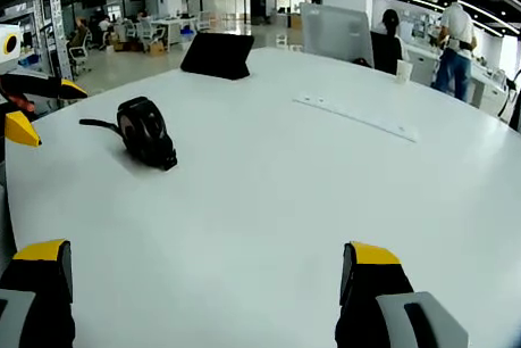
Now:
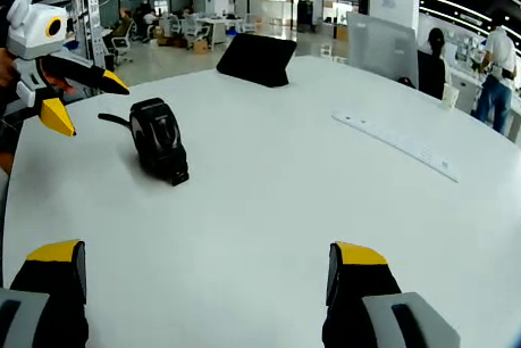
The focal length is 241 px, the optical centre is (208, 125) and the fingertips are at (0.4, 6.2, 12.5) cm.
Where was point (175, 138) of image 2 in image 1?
[162, 128]
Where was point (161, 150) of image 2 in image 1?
[151, 140]
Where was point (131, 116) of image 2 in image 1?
[119, 115]
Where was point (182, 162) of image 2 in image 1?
[169, 149]
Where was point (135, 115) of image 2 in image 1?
[124, 113]
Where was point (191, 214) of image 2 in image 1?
[180, 204]
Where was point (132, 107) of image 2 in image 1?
[119, 107]
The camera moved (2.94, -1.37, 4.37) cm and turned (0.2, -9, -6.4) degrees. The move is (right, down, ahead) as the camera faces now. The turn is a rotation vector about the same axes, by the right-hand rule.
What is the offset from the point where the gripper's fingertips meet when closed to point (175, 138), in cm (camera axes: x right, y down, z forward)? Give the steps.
Same point in image 1: (162, 128)
Lens distortion: small
Corrected for the turn = (162, 128) rotated by (-0.2, 9, 6.4) degrees = (200, 126)
Parallax in x = 200 - 175 = 25 px
Pixels from centre = 200 - 208 = -8 px
Depth = (focal length * move right - pixels from centre * move ahead) / parallax = (241 * 2.94 - (-8) * 4.37) / 25 = (708.54 - (-34.96)) / 25 = 743.5 / 25 = 29.7 cm
Right of the camera = (x - centre x) * depth / focal length = (175 - 208) * 29.7 / 241 = -4.1 cm
Down from the camera = (y - centre y) * depth / focal length = (138 - 125) * 29.7 / 241 = 1.6 cm
Offset = (right, down, depth) - fingertips = (-4.1, 1.6, 29.7) - (0.4, 6.2, 12.5) = (-4.5, -4.6, 17.2) cm
Between the fingers? no
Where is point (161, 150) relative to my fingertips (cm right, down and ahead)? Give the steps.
Same point in image 1: (151, 140)
Lens distortion: small
Corrected for the turn = (151, 140) rotated by (-0.2, 9, 6.4) degrees = (188, 136)
Parallax in x = 188 - 161 = 27 px
Pixels from centre = 188 - 208 = -20 px
Depth = (focal length * move right - pixels from centre * move ahead) / parallax = (241 * 2.94 - (-20) * 4.37) / 27 = (708.54 - (-87.4)) / 27 = 795.94 / 27 = 29.5 cm
Right of the camera ≈ -5.9 cm
Down from the camera ≈ 3.2 cm
Offset = (right, down, depth) - fingertips = (-5.9, 3.2, 29.5) - (0.4, 6.2, 12.5) = (-6.3, -3.0, 17.0) cm
Between the fingers? no
